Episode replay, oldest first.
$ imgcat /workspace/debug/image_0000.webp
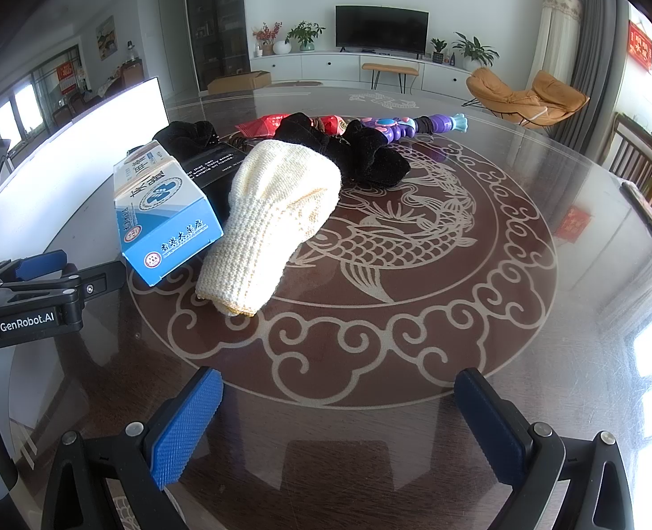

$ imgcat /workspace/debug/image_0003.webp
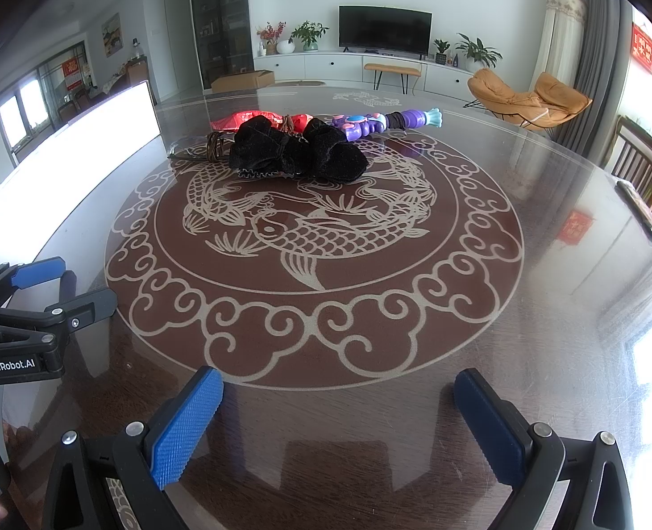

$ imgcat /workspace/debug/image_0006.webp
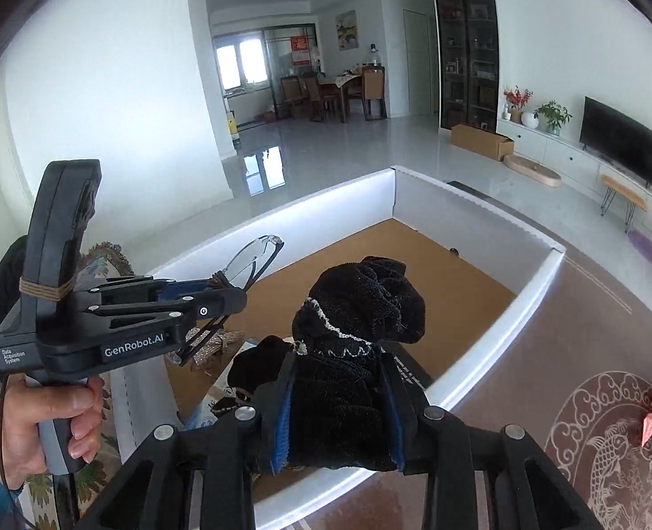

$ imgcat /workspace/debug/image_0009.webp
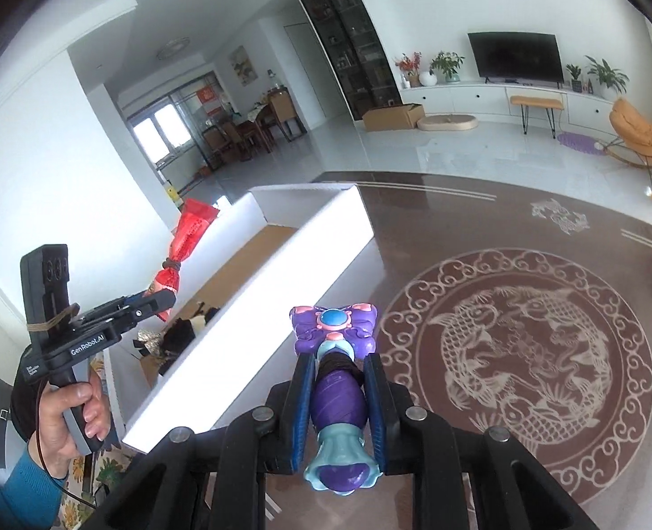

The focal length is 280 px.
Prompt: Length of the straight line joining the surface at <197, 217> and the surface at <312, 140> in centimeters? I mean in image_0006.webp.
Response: Best guess: 183.7 cm.

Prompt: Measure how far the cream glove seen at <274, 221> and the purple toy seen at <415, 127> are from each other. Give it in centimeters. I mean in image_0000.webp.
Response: Around 20.2 cm, point to point.

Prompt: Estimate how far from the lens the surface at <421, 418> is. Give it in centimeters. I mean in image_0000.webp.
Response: 9.0 cm, roughly.

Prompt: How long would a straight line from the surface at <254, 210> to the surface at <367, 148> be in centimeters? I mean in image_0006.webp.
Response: Roughly 147.7 cm.

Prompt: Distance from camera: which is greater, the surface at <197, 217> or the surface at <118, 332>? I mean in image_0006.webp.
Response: the surface at <197, 217>

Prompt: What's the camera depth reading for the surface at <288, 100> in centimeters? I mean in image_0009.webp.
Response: Somewhere near 383.2 cm.

